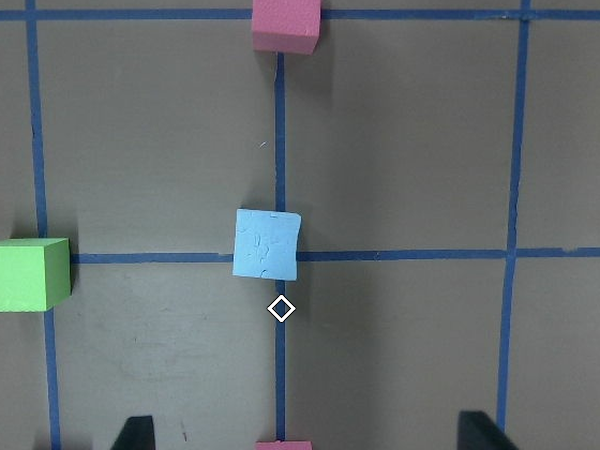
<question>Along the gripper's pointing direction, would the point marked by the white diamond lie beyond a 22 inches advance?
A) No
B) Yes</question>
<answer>A)</answer>
